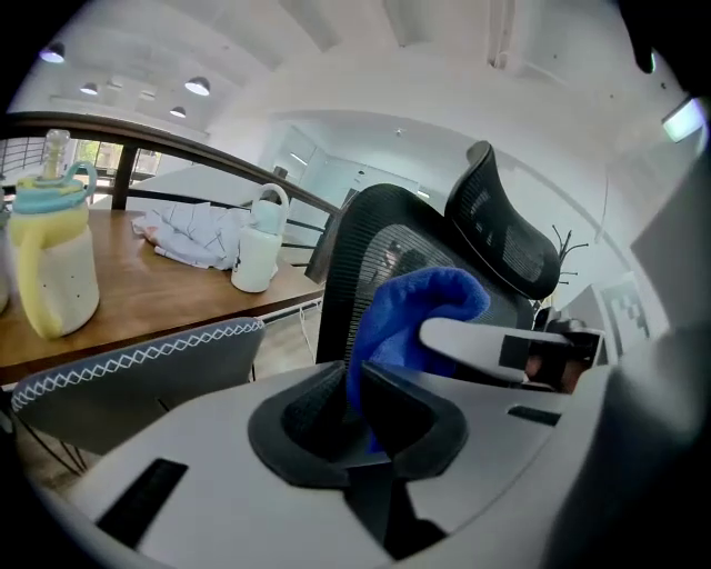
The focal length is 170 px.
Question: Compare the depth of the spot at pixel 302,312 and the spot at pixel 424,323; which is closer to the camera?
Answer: spot at pixel 424,323

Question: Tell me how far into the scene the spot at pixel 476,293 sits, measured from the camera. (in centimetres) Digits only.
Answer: 10.4

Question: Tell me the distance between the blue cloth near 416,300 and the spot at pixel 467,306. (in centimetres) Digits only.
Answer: 3.8

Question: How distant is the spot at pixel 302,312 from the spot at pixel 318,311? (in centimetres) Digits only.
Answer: 26.7

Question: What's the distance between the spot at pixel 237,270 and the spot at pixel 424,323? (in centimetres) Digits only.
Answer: 34.2

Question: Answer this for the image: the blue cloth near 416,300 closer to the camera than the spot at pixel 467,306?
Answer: nope

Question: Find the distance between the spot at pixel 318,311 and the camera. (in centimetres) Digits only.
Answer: 176.0

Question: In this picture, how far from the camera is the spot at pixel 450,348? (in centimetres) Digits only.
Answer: 10.1

